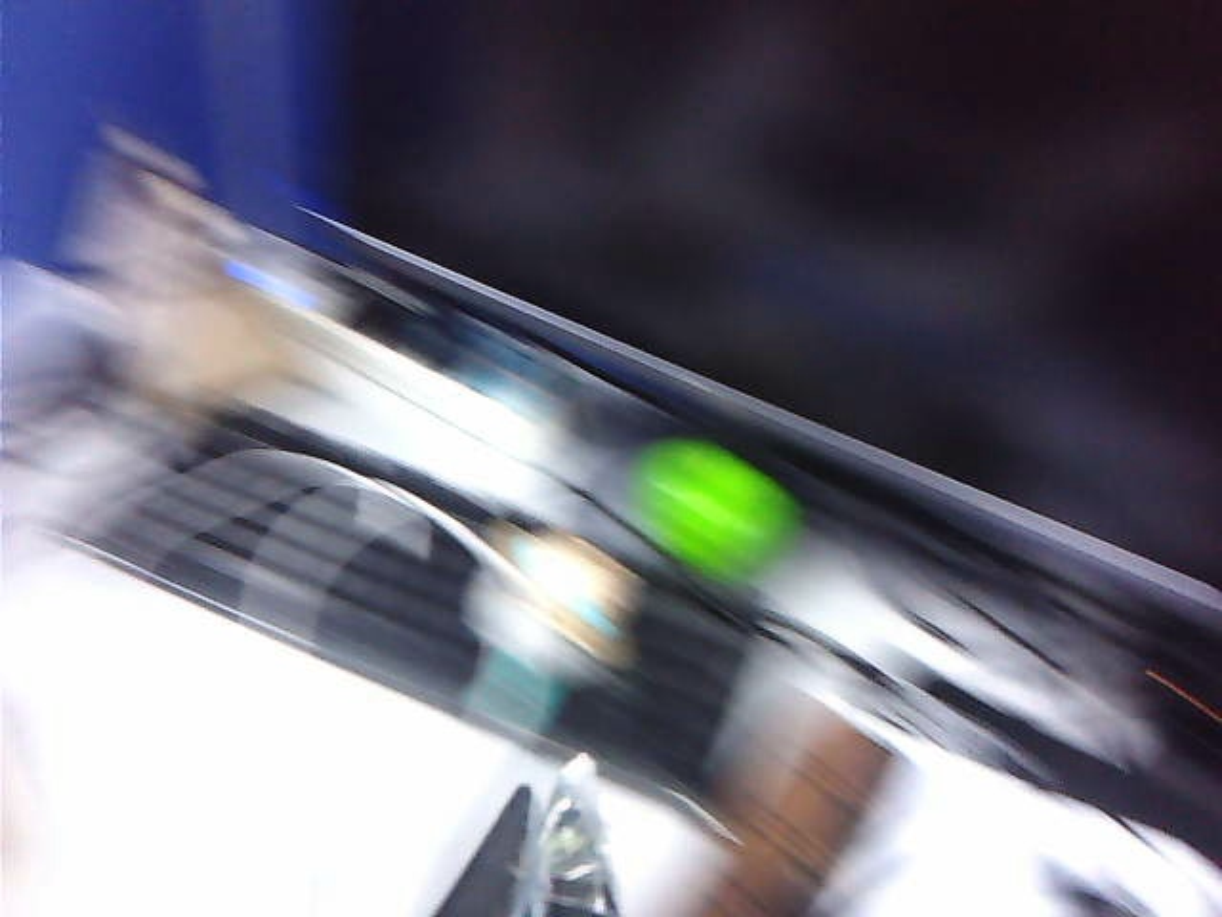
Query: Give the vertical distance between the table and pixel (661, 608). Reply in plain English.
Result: It's 4.0 cm up.
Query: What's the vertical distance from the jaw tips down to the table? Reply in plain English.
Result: The tips are 34.7 cm up.
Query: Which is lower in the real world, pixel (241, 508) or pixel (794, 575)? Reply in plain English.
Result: Pixel (794, 575) is lower.
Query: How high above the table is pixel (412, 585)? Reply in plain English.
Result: Its height is 3.5 cm.
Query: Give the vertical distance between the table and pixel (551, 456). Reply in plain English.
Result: It's 0.0 cm up.
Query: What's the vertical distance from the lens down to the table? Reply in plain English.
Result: The camera is at 43.8 cm.
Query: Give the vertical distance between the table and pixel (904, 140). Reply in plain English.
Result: It's 30.5 cm up.
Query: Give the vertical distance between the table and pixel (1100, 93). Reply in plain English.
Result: It's 34.5 cm up.
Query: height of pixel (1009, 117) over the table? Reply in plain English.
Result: Its height is 32.7 cm.
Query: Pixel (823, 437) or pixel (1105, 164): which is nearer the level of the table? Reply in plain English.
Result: Pixel (823, 437) is lower.
